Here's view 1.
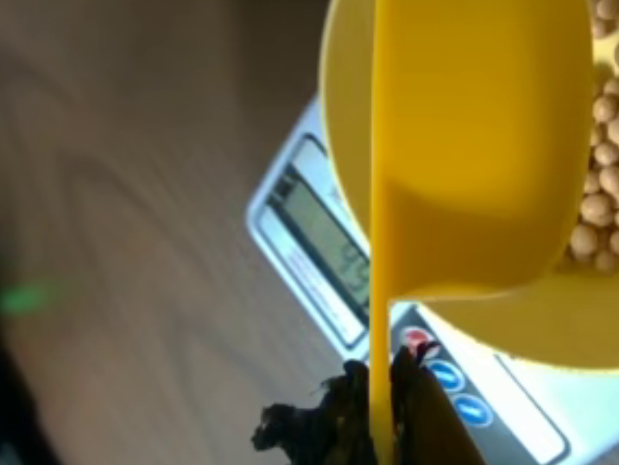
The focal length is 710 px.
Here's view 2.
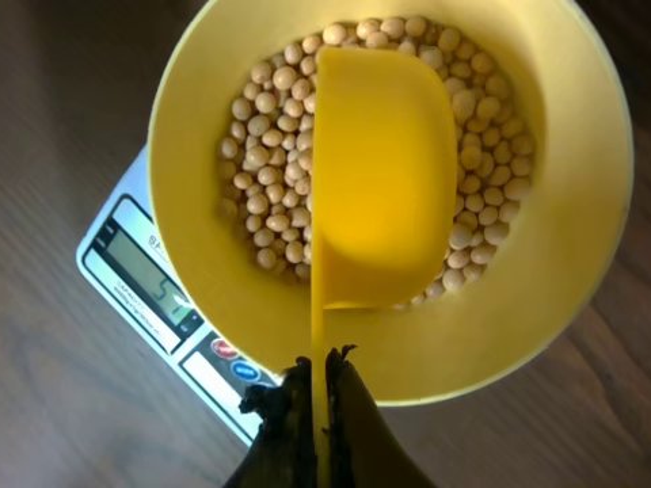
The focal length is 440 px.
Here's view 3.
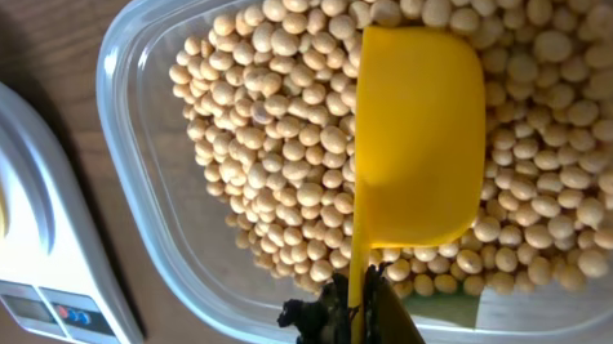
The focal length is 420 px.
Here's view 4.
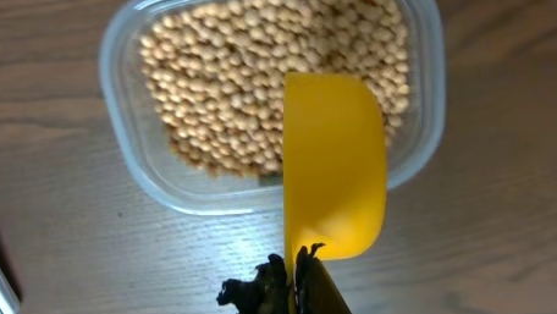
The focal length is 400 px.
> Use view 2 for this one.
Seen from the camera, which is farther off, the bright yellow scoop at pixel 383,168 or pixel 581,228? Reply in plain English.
Looking at the bright yellow scoop at pixel 383,168 and pixel 581,228, the one further back is pixel 581,228.
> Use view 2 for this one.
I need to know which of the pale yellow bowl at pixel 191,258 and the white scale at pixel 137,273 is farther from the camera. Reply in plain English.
Of the pale yellow bowl at pixel 191,258 and the white scale at pixel 137,273, the camera is farther from the white scale.
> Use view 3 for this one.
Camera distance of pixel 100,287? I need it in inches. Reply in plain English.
The camera sees pixel 100,287 at a depth of 11.7 inches.
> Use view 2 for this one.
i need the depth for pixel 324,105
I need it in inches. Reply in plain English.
Pixel 324,105 has a depth from the camera of 3.4 inches.
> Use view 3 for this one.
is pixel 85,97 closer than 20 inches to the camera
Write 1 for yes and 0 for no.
1
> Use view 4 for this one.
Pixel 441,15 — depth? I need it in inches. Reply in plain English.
Pixel 441,15 has a depth from the camera of 9.6 inches.
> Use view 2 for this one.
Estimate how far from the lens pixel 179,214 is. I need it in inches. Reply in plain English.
The estimated depth of pixel 179,214 from the camera is 5.1 inches.
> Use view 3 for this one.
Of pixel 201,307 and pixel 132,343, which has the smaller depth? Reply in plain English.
Out of pixel 201,307 and pixel 132,343, closest to the camera is pixel 201,307.
